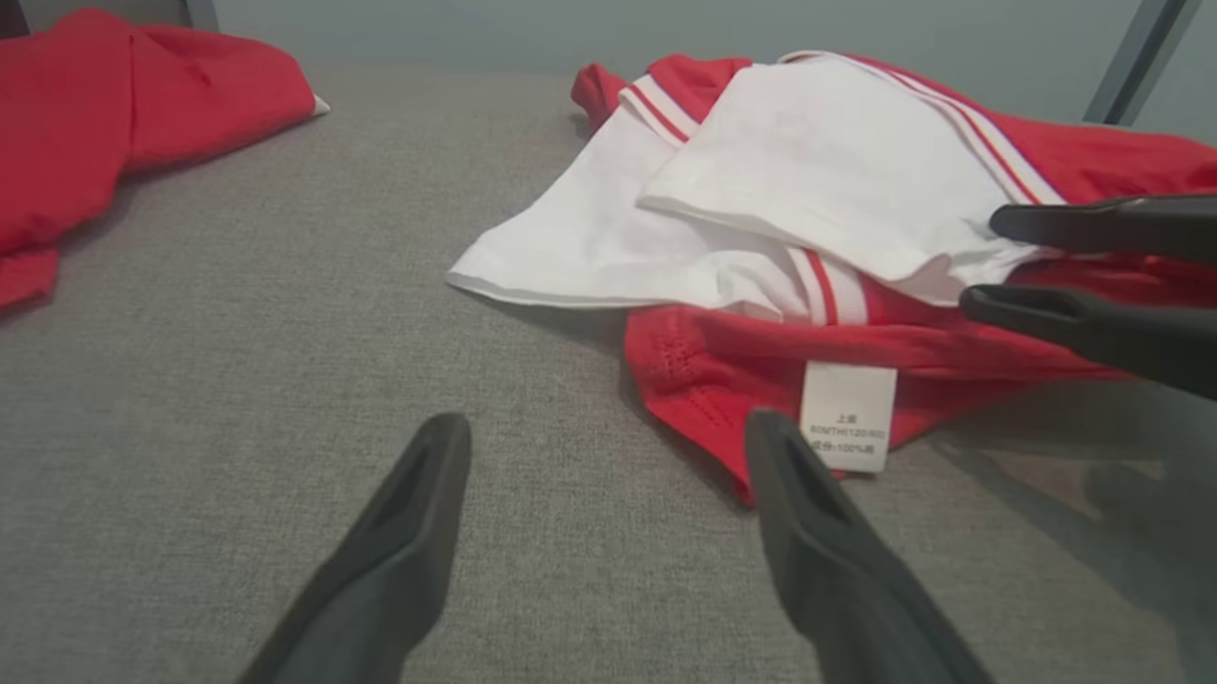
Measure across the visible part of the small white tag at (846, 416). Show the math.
Physical size ~ 2.6 cm
Edges: (800, 411), (890, 422)
Apparent size = sqrt((890 - 800)**2 + (422 - 411)**2) = 91 px
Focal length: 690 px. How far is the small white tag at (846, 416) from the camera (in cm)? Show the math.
Distance = focal length * physical size / apparent size = 690 * 2.6 / 91 = 19.7 cm
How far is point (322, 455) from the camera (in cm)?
19.4
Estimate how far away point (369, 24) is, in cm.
67.7
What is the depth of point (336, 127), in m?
0.34
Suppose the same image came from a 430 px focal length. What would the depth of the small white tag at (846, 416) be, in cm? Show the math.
Distance = focal length * physical size / apparent size = 430 * 2.6 / 91 = 12.3 cm
